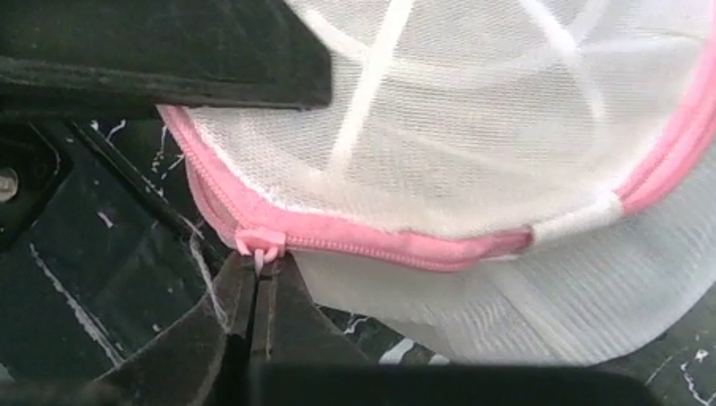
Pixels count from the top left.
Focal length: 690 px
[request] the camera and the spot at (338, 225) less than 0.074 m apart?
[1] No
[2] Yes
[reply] 1
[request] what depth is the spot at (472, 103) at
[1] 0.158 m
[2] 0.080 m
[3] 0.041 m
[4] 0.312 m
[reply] 1
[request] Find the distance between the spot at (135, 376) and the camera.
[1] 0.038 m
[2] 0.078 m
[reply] 2
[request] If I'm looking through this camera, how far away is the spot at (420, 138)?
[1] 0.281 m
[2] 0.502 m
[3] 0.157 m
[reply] 3
